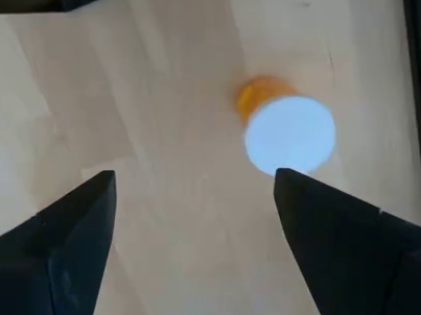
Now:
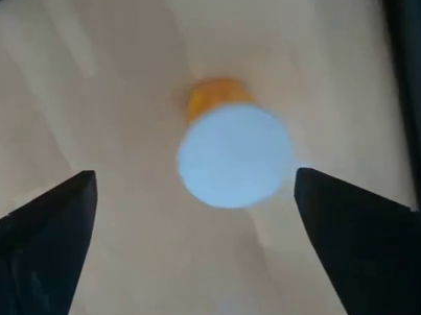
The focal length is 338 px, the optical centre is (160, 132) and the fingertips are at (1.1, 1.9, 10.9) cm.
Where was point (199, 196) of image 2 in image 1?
[260, 170]
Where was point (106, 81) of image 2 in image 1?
[173, 75]
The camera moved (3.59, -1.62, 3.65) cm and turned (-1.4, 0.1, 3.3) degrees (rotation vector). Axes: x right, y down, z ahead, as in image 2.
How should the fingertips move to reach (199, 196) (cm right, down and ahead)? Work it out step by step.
Same point in image 1: (260, 170)
Lens distortion: small
Corrected for the turn = (260, 170) rotated by (1.4, -0.1, -3.3) degrees = (261, 156)
Disparity in x = 261 − 199 = 62 px
Pixels from centre = 261 − 160 = 101 px
Depth = (focal length × move right − pixels from centre × move ahead) / disparity = (338 × 3.59 − 101 × 3.65) / 62 = (1213.42 − 368.65) / 62 = 844.77 / 62 = 13.6 cm
Right of the camera = (x − centre x) × depth / focal length = (199 − 160) × 13.6 / 338 = 1.6 cm
Down from the camera = (y − centre y) × depth / focal length = (196 − 132) × 13.6 / 338 = 2.6 cm
Offset = (right, down, depth) − fingertips = (1.6, 2.6, 13.6) − (1.1, 1.9, 10.9) = (0.5, 0.7, 2.7) cm
Would the fingertips close on that exact spot? no
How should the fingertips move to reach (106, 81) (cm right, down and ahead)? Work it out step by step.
Same point in image 1: (173, 75)
Lens distortion: small
Corrected for the turn = (173, 75) rotated by (1.4, -0.1, -3.3) degrees = (169, 66)
Disparity in x = 169 − 106 = 63 px
Pixels from centre = 169 − 160 = 9 px
Depth = (focal length × move right − pixels from centre × move ahead) / disparity = (338 × 3.59 − 9 × 3.65) / 63 = (1213.42 − 32.85) / 63 = 1180.57 / 63 = 18.7 cm
Right of the camera = (x − centre x) × depth / focal length = (106 − 160) × 18.7 / 338 = -3.0 cm
Down from the camera = (y − centre y) × depth / focal length = (81 − 132) × 18.7 / 338 = -2.8 cm
Offset = (right, down, depth) − fingertips = (-3.0, -2.8, 18.7) − (1.1, 1.9, 10.9) = (-4.1, -4.7, 7.8) cm
Would the fingertips close on that exact spot? no
